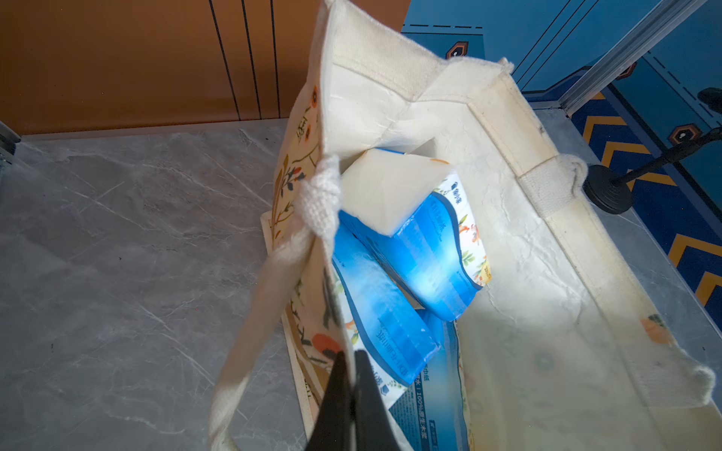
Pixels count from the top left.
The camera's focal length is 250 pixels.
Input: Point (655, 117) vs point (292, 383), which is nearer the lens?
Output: Point (292, 383) is closer to the camera.
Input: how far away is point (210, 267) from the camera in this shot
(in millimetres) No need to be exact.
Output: Somewhere near 348 mm.
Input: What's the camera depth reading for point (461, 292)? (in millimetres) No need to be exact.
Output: 201 mm or so.
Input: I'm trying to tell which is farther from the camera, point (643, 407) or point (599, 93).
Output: Looks like point (599, 93).
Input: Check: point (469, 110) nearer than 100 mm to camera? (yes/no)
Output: no
